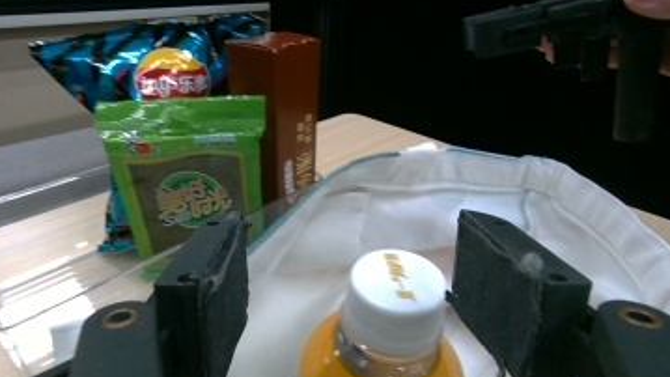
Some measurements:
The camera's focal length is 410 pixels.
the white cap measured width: 29 mm
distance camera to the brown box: 273 mm
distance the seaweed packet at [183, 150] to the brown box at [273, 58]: 89 mm
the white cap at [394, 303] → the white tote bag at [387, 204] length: 169 mm
